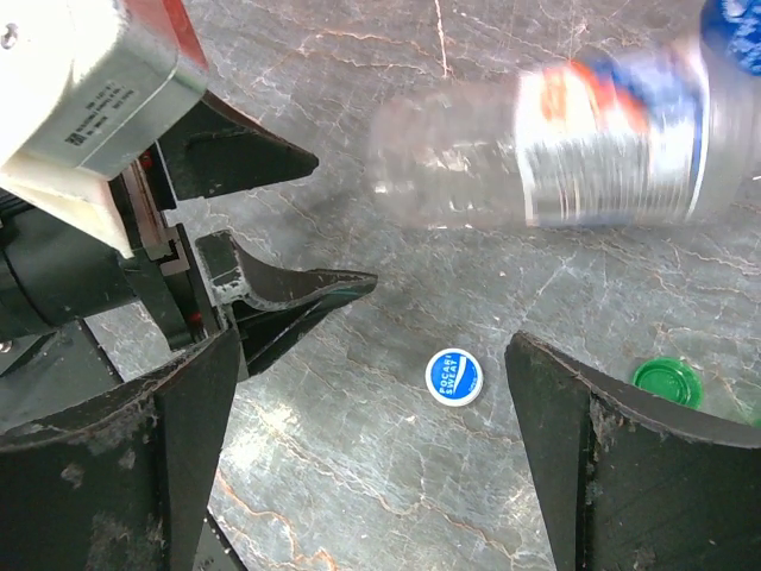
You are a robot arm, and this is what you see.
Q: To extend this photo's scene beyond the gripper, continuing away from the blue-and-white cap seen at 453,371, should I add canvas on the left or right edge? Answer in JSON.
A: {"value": "left"}
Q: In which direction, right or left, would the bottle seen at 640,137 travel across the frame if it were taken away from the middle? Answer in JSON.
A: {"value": "right"}
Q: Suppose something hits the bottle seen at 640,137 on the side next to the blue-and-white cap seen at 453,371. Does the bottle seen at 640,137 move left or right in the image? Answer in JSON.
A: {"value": "right"}
